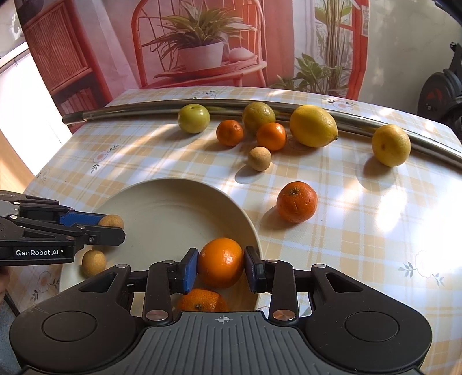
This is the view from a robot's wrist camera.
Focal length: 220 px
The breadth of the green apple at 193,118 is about 47 millimetres.
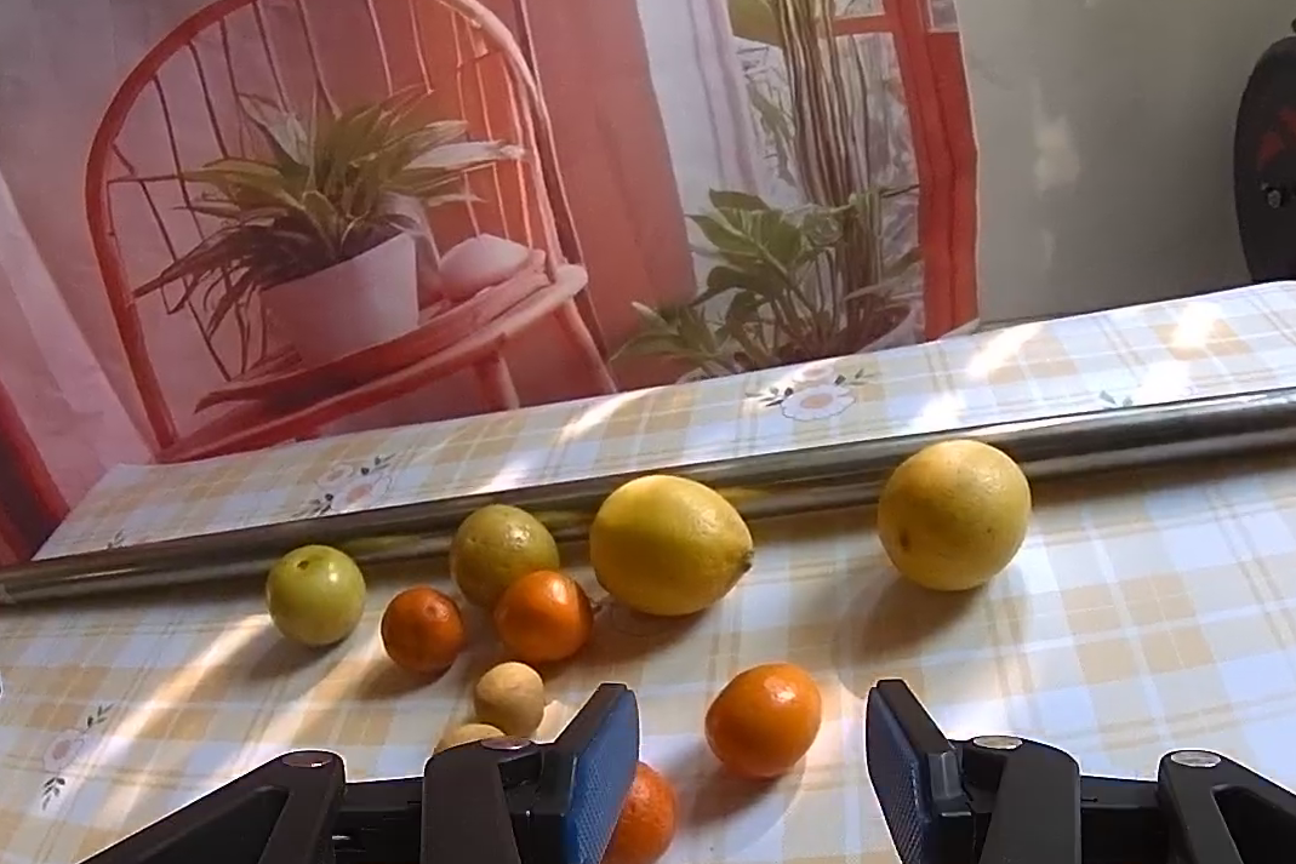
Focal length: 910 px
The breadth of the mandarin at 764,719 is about 39 millimetres.
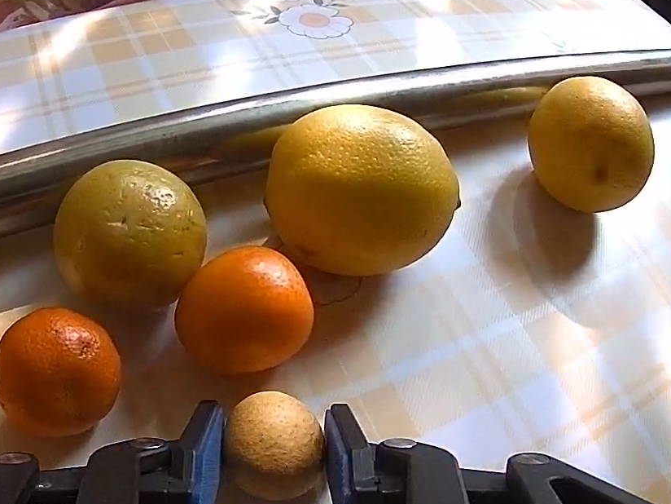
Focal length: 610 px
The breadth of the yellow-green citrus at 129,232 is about 44 millimetres.
